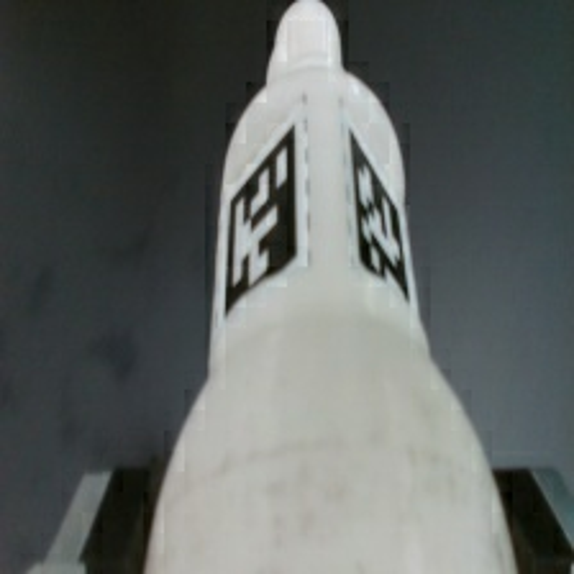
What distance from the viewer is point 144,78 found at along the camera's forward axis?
219 mm

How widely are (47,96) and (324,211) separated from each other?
198 mm

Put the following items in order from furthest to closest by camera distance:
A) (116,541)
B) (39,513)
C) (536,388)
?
(536,388) → (39,513) → (116,541)

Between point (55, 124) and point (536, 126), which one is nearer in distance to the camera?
point (55, 124)

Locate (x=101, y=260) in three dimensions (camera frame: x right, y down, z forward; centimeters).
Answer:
(-9.7, -0.6, 20.7)

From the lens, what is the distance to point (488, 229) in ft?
0.783

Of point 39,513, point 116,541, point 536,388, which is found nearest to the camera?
point 116,541

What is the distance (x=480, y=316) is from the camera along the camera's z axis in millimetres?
233

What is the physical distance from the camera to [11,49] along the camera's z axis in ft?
0.690

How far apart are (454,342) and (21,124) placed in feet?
0.788

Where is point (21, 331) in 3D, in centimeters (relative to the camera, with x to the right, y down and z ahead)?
(-13.2, 1.4, 19.8)

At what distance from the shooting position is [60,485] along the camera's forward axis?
195mm

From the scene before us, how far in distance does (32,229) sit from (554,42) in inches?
12.24

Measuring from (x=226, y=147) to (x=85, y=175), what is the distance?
72 millimetres

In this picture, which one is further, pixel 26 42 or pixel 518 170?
pixel 518 170

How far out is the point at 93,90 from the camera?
0.703 feet

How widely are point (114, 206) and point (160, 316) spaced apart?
0.040 meters

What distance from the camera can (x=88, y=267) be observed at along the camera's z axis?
0.205m

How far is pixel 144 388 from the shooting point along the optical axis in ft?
0.669

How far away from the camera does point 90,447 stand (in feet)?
0.649

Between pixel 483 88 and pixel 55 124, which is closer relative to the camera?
pixel 55 124

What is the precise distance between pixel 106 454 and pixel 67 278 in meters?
0.053

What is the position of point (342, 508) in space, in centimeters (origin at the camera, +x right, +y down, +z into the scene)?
(0.6, 1.6, 4.9)
